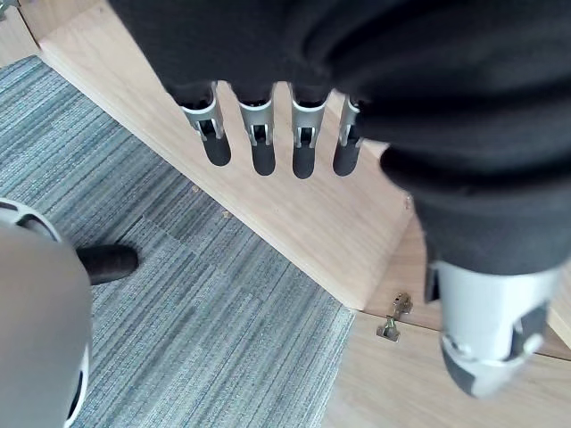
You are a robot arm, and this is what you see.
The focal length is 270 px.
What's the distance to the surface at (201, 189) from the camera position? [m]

0.601

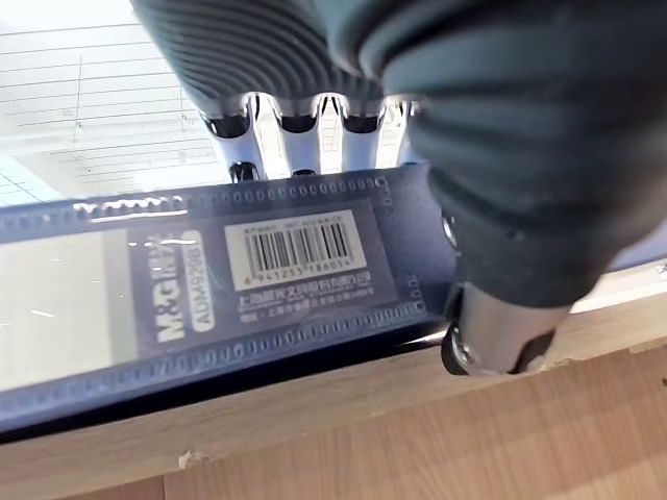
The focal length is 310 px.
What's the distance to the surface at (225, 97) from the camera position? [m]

0.087

